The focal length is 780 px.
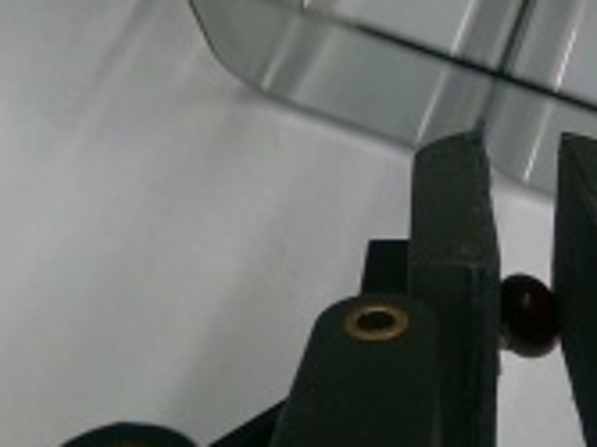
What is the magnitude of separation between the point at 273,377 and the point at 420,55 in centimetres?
7.3

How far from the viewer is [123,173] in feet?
0.59

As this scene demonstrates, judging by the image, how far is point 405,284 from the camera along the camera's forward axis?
8.3cm

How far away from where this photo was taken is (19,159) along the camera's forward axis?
0.607 feet

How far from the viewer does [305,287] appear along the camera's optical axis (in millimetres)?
169

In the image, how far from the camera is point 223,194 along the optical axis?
0.582ft

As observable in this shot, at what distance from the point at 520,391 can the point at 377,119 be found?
65 millimetres

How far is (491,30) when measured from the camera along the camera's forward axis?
0.18 meters

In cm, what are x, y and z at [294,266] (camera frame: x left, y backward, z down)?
(0.0, -17.1, 0.9)

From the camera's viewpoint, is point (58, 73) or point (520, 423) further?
point (58, 73)

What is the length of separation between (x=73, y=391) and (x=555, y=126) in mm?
109

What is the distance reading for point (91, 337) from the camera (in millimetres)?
172

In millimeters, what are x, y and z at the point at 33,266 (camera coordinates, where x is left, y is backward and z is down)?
(54, -178, 8)

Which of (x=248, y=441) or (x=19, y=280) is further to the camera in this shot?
(x=19, y=280)

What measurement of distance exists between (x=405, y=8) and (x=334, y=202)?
0.05 metres

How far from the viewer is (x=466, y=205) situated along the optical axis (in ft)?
0.28

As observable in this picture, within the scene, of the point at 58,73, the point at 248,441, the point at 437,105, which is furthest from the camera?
the point at 58,73

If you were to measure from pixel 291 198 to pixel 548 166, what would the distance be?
57 millimetres

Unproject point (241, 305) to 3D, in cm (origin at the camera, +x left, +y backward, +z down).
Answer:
(1.1, -17.0, 1.7)

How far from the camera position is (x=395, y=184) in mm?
174

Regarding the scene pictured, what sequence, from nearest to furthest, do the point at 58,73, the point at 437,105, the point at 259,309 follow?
the point at 437,105, the point at 259,309, the point at 58,73

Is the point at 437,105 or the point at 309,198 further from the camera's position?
the point at 309,198
